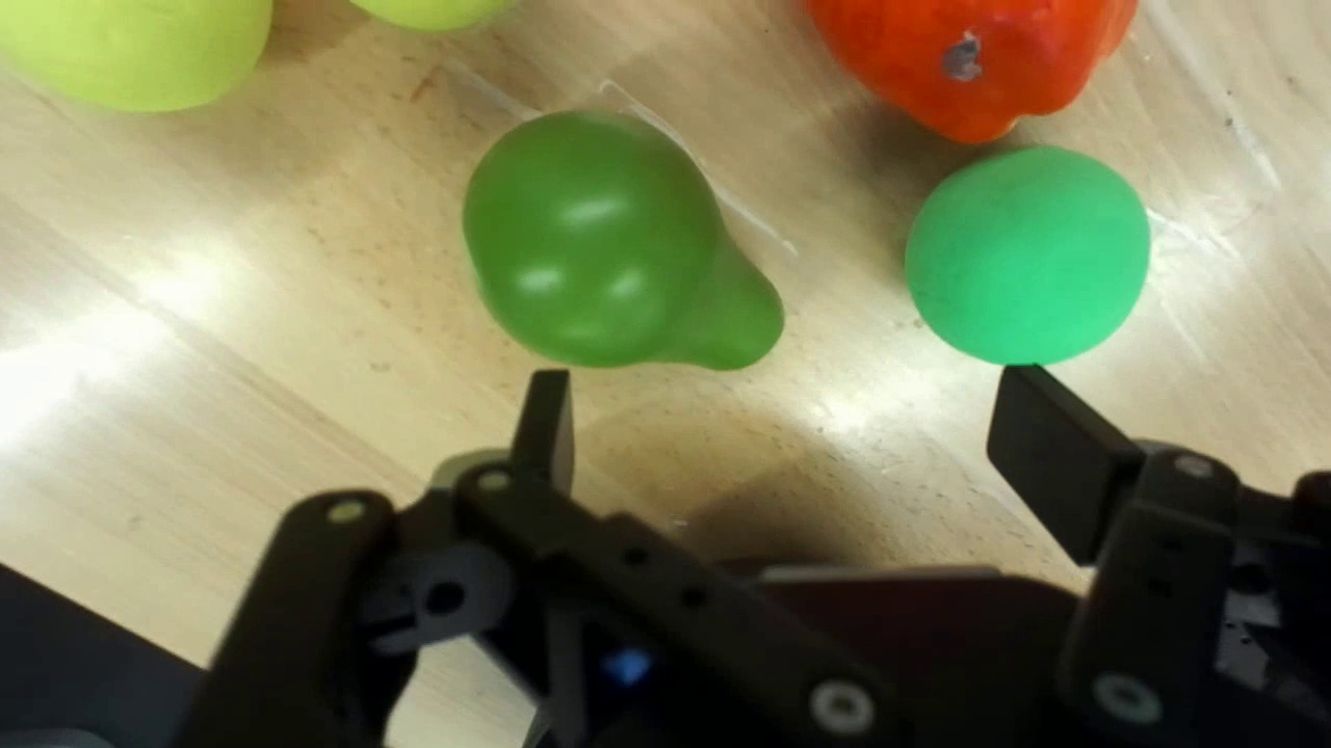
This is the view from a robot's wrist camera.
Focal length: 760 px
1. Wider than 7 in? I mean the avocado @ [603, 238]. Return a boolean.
False
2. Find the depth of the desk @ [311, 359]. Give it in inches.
Approx. 9.7 in.
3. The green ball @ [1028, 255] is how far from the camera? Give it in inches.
Approx. 7.4 in.
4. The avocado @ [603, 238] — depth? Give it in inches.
Approx. 7.1 in.
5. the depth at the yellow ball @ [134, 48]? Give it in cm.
Approx. 16.9 cm.
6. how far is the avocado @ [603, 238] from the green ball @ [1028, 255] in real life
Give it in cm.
Approx. 10.5 cm.
